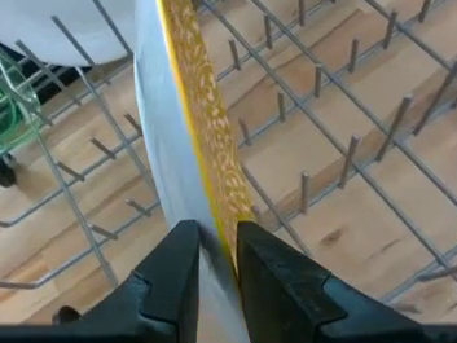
Based on the hand-eye camera, up or down to aim at the speckled plate at (189, 133)?
Answer:
Up, in the camera frame.
Quick one: lateral offset from the jaws to the speckled plate at (189, 133)?
Answer:
Looks like 0.8 centimetres left.
